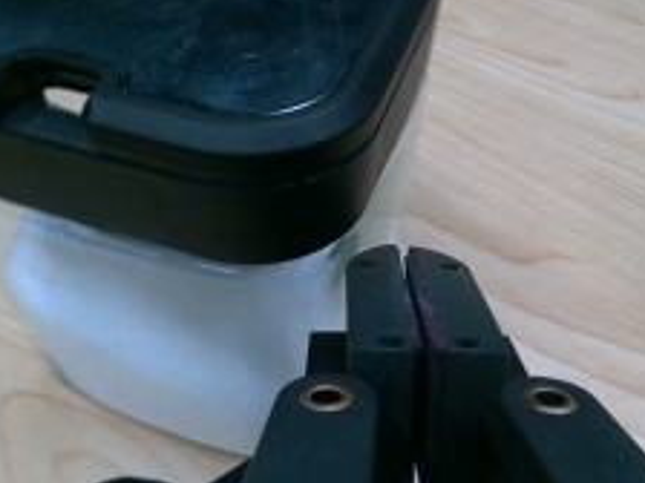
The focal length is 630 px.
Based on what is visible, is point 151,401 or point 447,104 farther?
point 447,104

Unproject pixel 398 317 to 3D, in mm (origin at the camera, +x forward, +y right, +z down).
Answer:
(85, 11, 11)

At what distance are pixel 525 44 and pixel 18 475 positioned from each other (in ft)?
0.767

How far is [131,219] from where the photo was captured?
8.5 cm

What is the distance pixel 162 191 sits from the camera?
0.080 m

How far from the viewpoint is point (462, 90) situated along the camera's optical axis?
23.4cm

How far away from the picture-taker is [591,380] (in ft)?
0.489

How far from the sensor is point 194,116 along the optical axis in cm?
7.7

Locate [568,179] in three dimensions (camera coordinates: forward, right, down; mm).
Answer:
(201, 80, -20)

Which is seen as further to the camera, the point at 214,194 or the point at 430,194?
the point at 430,194

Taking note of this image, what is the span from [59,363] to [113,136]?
8.3 cm

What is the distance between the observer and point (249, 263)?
8.7 cm

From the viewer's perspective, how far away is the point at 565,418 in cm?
6.7

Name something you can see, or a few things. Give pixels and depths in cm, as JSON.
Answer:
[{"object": "jar", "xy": [174, 162], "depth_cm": 7.7}]

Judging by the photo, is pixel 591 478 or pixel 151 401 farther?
pixel 151 401

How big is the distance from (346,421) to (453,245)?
119 millimetres

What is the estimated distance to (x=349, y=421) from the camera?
0.220ft
